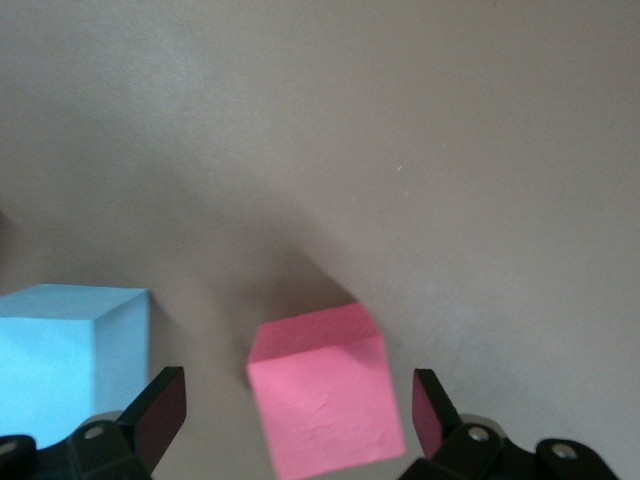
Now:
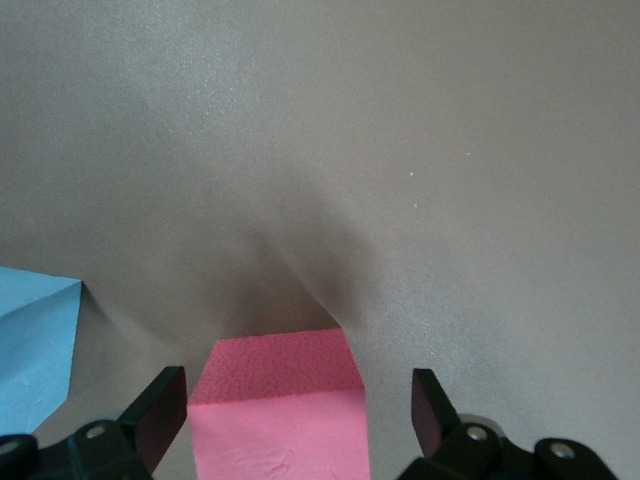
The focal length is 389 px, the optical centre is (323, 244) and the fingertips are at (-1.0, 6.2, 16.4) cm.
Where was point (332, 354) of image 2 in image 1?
[354, 320]
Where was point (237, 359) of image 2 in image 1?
[278, 334]
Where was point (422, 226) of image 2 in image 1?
[415, 211]
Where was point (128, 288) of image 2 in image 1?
[184, 291]
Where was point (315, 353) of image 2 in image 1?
[339, 321]
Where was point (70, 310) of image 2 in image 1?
[142, 313]
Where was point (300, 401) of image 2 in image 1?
[332, 352]
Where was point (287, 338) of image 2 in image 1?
[316, 315]
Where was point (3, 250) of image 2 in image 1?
[86, 272]
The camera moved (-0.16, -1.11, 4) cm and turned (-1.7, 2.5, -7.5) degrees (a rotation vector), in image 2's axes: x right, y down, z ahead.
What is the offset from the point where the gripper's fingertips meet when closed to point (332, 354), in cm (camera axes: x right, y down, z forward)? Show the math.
In image 1: (354, 320)
Lens distortion: small
Without the rotation = (354, 320) rotated by (1.7, -2.5, 7.5) degrees = (328, 310)
Shift in y = 310 - 354 = -44 px
Pixels from centre = 310 - 244 = 66 px
Depth = (focal length · move down - pixels from centre · move ahead) / shift = (389 · (-1.11) - 66 · 4) / (-44) = (-431.79 - 264) / (-44) = -695.79 / (-44) = 15.8 cm
Right of the camera = (x - centre x) · depth / focal length = (332 - 323) · 15.8 / 389 = 0.4 cm
Down from the camera = (y - centre y) · depth / focal length = (354 - 244) · 15.8 / 389 = 4.5 cm
From the fingertips = (right, down, depth) - fingertips = (0.4, 4.5, 15.8) - (-1.0, 6.2, 16.4) = (1.4, -1.7, -0.6) cm
Would the fingertips close on that exact spot? maybe
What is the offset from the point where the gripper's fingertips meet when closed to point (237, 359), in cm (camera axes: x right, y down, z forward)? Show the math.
In image 1: (278, 334)
Lens distortion: small
Without the rotation = (278, 334) rotated by (1.7, -2.5, 7.5) degrees = (250, 315)
Shift in y = 315 - 359 = -44 px
Pixels from centre = 315 - 244 = 71 px
Depth = (focal length · move down - pixels from centre · move ahead) / shift = (389 · (-1.11) - 71 · 4) / (-44) = (-431.79 - 284) / (-44) = -715.79 / (-44) = 16.3 cm
Right of the camera = (x - centre x) · depth / focal length = (237 - 323) · 16.3 / 389 = -3.6 cm
Down from the camera = (y - centre y) · depth / focal length = (359 - 244) · 16.3 / 389 = 4.8 cm
From the fingertips = (right, down, depth) - fingertips = (-3.6, 4.8, 16.3) - (-1.0, 6.2, 16.4) = (-2.6, -1.4, -0.1) cm
Would the fingertips close on that exact spot? maybe
